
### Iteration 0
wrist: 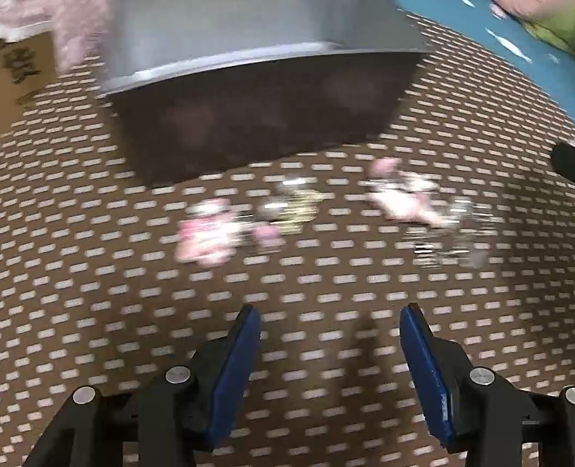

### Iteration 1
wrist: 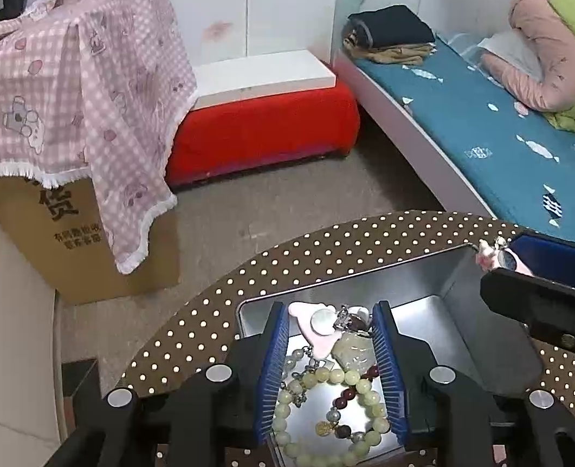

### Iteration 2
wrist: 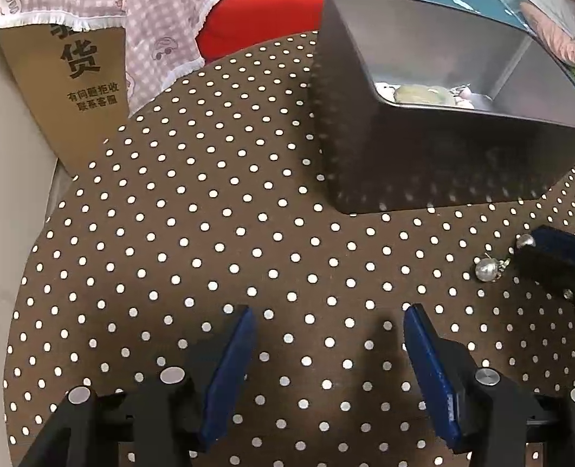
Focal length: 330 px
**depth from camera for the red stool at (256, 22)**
Looks like 100.0 cm.

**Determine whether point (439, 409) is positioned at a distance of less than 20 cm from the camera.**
Yes.

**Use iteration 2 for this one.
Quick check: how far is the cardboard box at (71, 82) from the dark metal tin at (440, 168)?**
That's roughly 90.7 cm.

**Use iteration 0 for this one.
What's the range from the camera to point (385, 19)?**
Approximately 15.2 cm.

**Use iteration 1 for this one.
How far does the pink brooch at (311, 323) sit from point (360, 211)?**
Around 117.0 cm.

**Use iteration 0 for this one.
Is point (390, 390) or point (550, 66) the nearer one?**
Point (390, 390).

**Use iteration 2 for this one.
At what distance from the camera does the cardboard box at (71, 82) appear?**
Estimated at 67.1 cm.

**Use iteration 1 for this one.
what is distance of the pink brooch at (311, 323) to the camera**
About 12.5 cm.

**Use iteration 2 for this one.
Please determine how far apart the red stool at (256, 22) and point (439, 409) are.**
About 122.2 cm, straight-line.

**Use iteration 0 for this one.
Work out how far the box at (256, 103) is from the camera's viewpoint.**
Depth: 13.7 cm.

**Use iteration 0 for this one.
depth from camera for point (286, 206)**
It's roughly 16.1 cm from the lens.

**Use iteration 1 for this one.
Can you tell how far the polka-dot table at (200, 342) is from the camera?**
Close to 22.1 cm.

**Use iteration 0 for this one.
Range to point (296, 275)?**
I'd say 15.5 cm.

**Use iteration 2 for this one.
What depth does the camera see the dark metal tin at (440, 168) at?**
13.0 cm from the camera.

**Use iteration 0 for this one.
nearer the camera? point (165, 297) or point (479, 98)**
The nearer one is point (165, 297).

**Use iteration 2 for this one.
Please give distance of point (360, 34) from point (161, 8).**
That's roughly 57.4 cm.

